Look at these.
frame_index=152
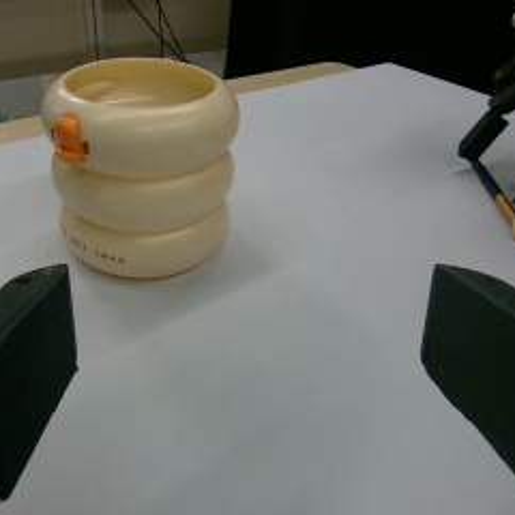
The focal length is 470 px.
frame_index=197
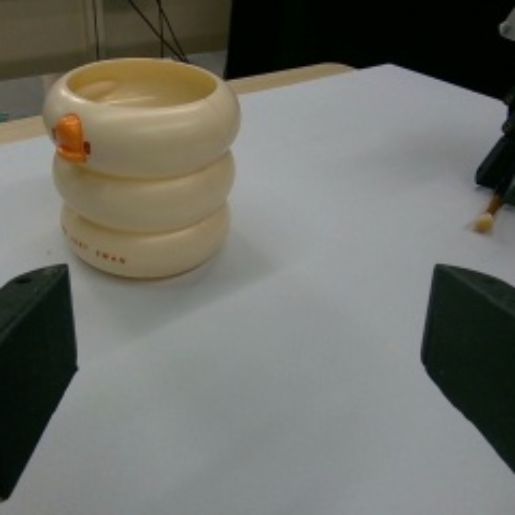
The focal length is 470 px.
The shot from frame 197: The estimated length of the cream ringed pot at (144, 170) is 13 centimetres.
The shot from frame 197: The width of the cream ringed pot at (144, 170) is 9 centimetres.
